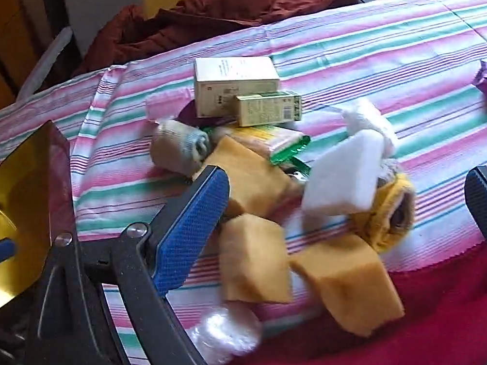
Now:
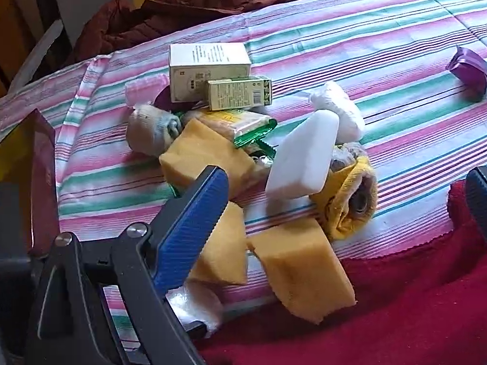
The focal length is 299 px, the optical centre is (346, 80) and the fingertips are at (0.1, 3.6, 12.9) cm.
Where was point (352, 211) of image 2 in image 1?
[392, 226]
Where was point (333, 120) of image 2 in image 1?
[378, 139]
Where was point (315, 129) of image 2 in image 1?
[362, 149]
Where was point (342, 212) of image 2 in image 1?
[383, 228]
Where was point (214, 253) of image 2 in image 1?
[257, 272]
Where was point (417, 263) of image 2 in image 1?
[453, 274]
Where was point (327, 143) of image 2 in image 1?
[374, 163]
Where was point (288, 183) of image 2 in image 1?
[332, 201]
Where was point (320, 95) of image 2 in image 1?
[352, 111]
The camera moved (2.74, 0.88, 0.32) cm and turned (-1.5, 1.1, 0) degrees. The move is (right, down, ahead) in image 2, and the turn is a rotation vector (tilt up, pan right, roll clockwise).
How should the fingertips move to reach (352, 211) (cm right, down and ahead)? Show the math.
Same point in image 1: (392, 226)
Lens distortion: too large to triangulate
Estimated depth: about 21.4 cm
Right of the camera: about 0.5 cm
Down from the camera: about 10.0 cm
From the fingertips = (right, down, depth) - fingertips = (0.5, 10.0, 21.4) - (0.1, 3.6, 12.9) = (0.4, 6.4, 8.5) cm
Between the fingers? no
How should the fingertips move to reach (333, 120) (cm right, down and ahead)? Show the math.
Same point in image 1: (378, 139)
Lens distortion: small
Corrected for the turn = (378, 139) rotated by (1.5, -1.1, 0) degrees = (372, 131)
Disparity in x = 372 - 333 = 39 px
Pixels from centre = 372 - 346 = 26 px
Depth = (focal length * move right - pixels from centre * move ahead) / disparity = (299 * 2.74 - 26 * 0.32) / 39 = (819.26 - 8.32) / 39 = 810.94 / 39 = 20.8 cm
Right of the camera = (x - centre x) * depth / focal length = (333 - 346) * 20.8 / 299 = -0.9 cm
Down from the camera = (y - centre y) * depth / focal length = (120 - 80) * 20.8 / 299 = 2.8 cm
From the fingertips = (right, down, depth) - fingertips = (-0.9, 2.8, 20.8) - (0.1, 3.6, 12.9) = (-1.0, -0.8, 7.9) cm
Between the fingers? no
